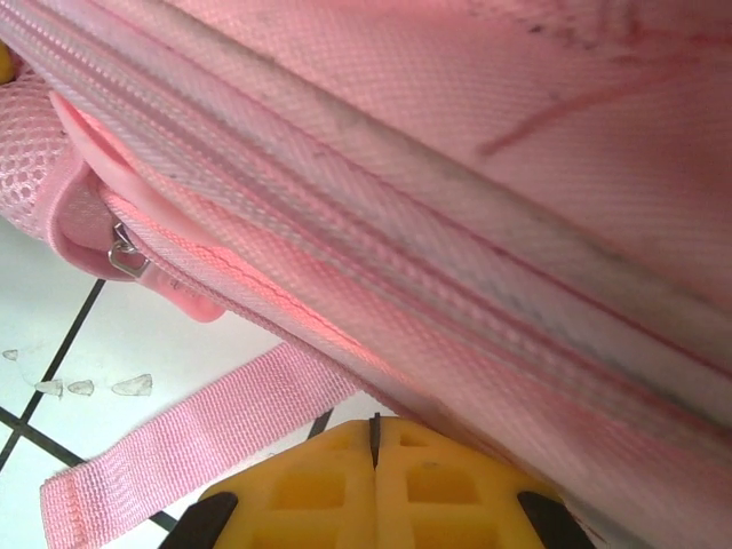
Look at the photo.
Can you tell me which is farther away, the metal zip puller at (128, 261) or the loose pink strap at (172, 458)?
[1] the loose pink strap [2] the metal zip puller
1
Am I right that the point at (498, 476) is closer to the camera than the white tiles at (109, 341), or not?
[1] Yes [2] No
1
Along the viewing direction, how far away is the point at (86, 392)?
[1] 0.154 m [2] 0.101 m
1
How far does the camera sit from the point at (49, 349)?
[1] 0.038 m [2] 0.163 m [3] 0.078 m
2
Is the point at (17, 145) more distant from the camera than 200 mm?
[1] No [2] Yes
1
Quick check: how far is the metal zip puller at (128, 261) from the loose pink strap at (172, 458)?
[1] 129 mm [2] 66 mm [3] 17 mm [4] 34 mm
2
